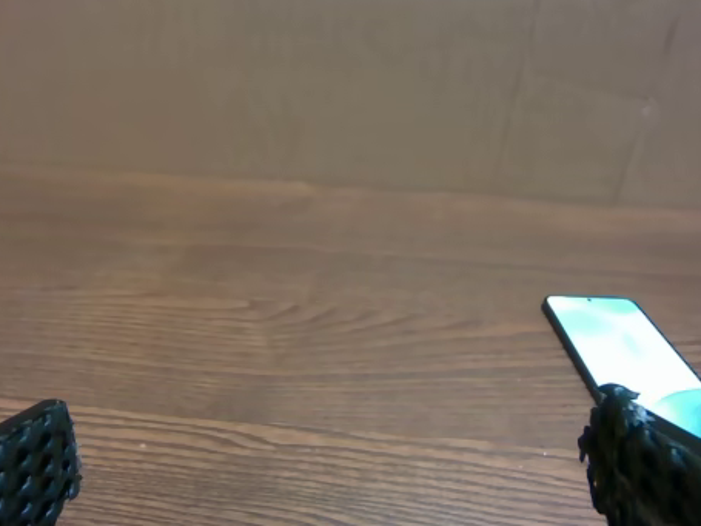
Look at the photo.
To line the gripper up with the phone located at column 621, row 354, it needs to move twenty-two centimetres right.
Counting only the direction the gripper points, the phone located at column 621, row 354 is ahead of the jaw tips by twenty-two centimetres.
